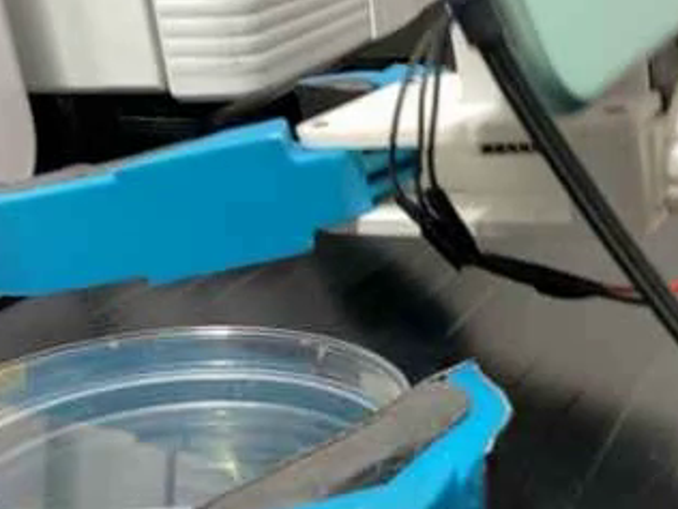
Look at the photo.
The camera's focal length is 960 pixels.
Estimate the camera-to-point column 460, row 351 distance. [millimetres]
270mm

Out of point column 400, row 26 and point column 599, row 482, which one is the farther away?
point column 400, row 26

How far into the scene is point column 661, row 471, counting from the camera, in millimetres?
210mm

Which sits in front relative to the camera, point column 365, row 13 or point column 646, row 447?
point column 646, row 447

